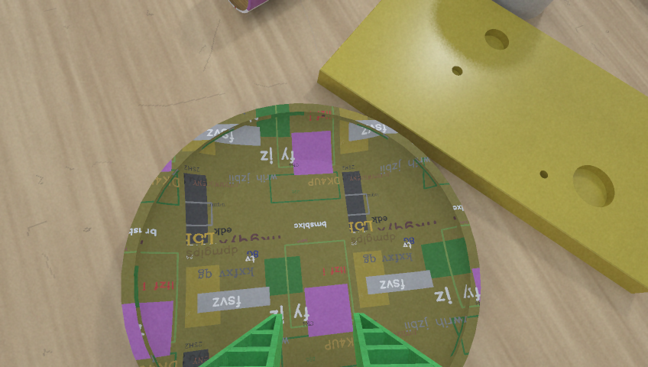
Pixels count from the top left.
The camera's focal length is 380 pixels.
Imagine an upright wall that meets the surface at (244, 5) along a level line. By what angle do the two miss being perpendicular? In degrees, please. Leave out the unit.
89
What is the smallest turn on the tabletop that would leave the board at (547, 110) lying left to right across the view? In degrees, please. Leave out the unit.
34
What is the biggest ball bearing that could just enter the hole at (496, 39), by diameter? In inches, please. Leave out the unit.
0.6
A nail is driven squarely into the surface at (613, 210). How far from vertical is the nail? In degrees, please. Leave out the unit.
0
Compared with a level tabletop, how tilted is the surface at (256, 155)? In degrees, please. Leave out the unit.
24
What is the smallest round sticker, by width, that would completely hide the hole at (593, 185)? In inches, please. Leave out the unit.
0.9
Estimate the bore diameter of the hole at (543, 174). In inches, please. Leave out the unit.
0.2
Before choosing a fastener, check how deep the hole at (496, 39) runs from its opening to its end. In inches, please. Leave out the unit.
0.2
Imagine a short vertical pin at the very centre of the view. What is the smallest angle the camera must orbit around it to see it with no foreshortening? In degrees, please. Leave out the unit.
68
